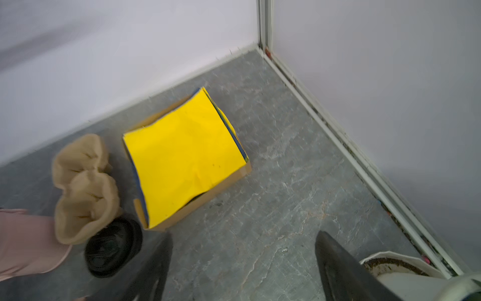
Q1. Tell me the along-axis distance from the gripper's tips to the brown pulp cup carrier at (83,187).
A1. 19.4 cm.

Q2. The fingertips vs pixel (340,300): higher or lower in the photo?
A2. Higher.

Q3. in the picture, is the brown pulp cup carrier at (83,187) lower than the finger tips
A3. No.

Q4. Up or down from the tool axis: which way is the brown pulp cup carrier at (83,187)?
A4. Down.

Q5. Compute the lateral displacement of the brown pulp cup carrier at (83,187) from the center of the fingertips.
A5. Left: 31.0 cm.

